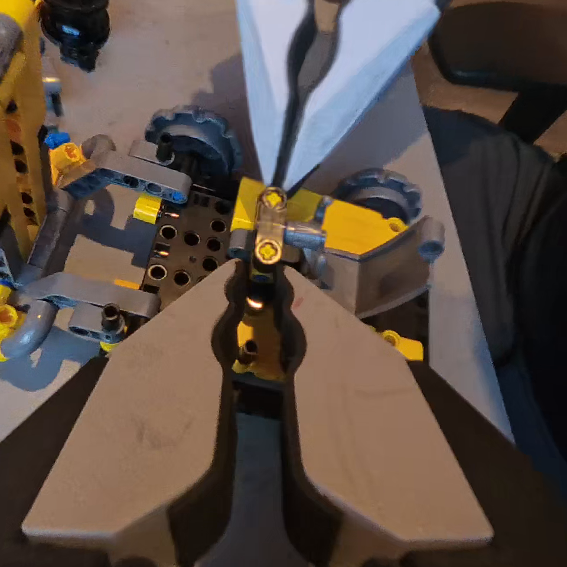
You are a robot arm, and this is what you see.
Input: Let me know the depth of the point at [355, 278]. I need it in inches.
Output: 6
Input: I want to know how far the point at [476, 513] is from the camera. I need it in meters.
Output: 0.07
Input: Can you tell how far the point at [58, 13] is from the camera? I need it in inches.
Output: 8
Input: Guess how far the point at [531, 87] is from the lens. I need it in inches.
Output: 17
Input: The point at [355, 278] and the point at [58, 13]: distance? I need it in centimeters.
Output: 18
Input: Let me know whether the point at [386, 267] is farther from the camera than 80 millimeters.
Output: Yes
